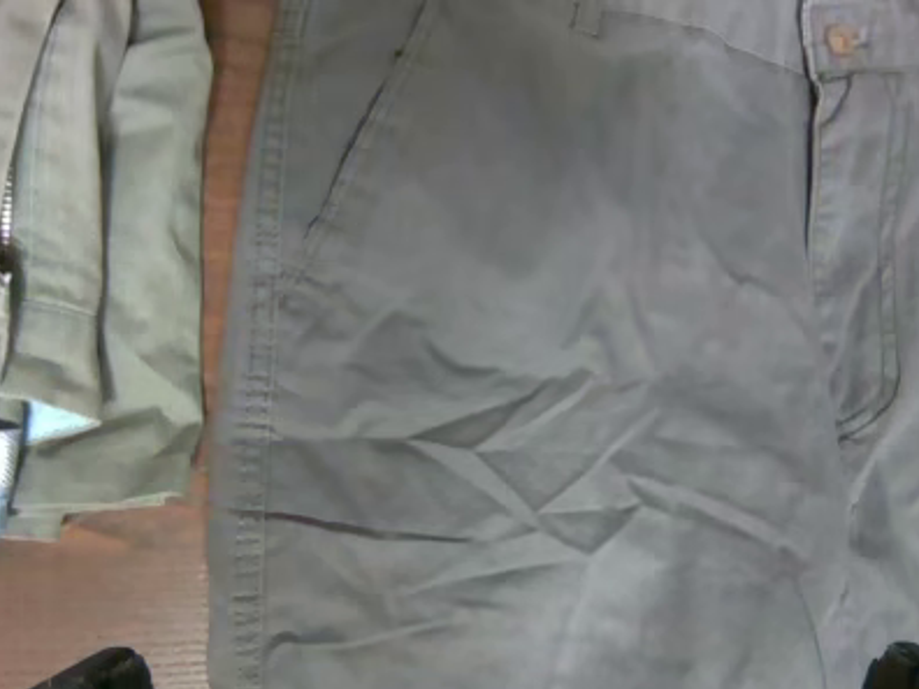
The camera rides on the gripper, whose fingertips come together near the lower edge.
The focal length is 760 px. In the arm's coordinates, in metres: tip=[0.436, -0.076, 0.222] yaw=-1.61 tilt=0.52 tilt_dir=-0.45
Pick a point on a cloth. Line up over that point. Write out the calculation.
Cloth: pixel (734, 337)
Going straight down, the gripper lands at: (390, 505)
Gap right in the image ~ 0.156 m
Gap up in the image ~ 0.076 m
Image right, in the arm's axes = (cos(yaw), sin(yaw)) = (cos(-1.61), sin(-1.61)) = (-0.039, -0.999)
Image up, in the arm's axes = (-sin(yaw), cos(yaw)) = (0.999, -0.039)
Move = gap right * image right + gap up * image up = 0.156 * (-0.039, -0.999) + 0.076 * (0.999, -0.039) = (0.070, -0.159) m
Target = tip + move = (0.436, -0.076) + (0.070, -0.159) = (0.506, -0.235) m
Length of the move = sqrt(0.070**2 + (-0.159)**2) = 0.174 m
Lined up already (within 0.02 m)? 0.174 >= 0.02, so no
